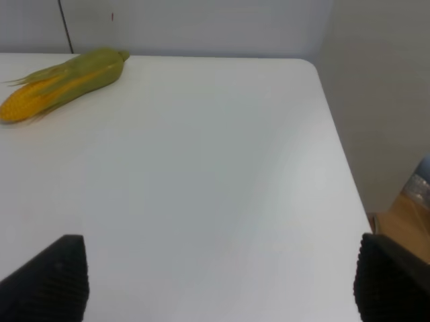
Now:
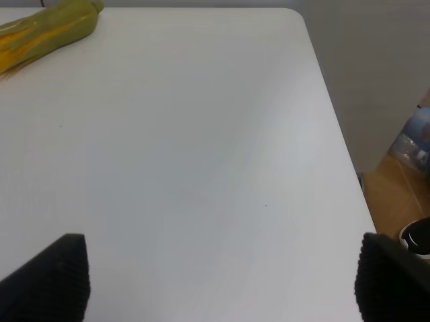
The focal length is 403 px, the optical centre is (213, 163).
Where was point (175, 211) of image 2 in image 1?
[190, 255]
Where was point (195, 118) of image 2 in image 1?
[212, 163]
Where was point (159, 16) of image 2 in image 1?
[180, 64]
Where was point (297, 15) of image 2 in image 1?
[311, 66]
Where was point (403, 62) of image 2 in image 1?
[415, 108]
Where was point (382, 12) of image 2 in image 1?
[394, 61]
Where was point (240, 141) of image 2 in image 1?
[254, 187]
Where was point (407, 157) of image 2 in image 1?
[420, 198]
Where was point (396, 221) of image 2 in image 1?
hidden
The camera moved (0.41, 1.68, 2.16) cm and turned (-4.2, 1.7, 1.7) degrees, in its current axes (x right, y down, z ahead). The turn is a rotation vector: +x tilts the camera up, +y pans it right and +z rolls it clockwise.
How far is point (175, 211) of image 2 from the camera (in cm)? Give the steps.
In image 1: (190, 255)
Lens distortion: small
With the camera's turn undone = (190, 255) rotated by (4.2, -1.7, -1.7) degrees = (181, 225)
Parallax in y = 225 - 211 = 14 px
Pixels from centre = 225 - 163 = 62 px
Depth = (focal length × move down - pixels from centre × move ahead) / parallax = (403 × 1.68 - 62 × 2.16) / 14 = (677.04 - 133.92) / 14 = 543.12 / 14 = 38.8 cm
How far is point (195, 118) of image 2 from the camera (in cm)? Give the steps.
In image 1: (212, 163)
Lens distortion: small
With the camera's turn undone = (212, 163) rotated by (4.2, -1.7, -1.7) degrees = (200, 134)
Parallax in y = 134 - 118 = 16 px
Pixels from centre = 134 - 163 = -29 px
Depth = (focal length × move down - pixels from centre × move ahead) / parallax = (403 × 1.68 - (-29) × 2.16) / 16 = (677.04 - (-62.64)) / 16 = 739.68 / 16 = 46.2 cm
